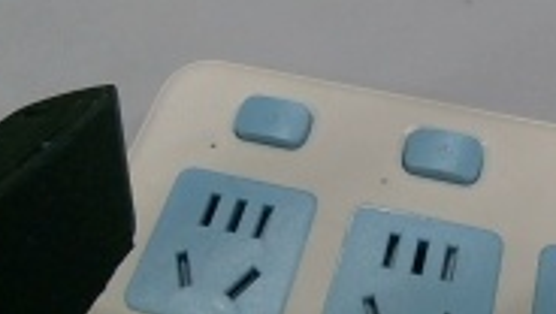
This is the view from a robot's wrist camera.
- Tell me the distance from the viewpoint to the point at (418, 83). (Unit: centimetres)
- I'd say 19.7 centimeters.
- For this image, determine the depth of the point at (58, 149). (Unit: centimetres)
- The point at (58, 149) sits about 8.0 centimeters away.
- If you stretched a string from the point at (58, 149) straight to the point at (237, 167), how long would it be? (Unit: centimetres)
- Around 8.3 centimeters.
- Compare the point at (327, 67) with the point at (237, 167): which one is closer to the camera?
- The point at (237, 167) is closest.
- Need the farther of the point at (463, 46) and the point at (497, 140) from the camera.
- The point at (463, 46) is the farther one.
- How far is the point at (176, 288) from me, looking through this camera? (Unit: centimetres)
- Roughly 14.9 centimeters from the viewpoint.
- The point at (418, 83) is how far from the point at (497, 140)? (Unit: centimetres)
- Around 5.1 centimeters.
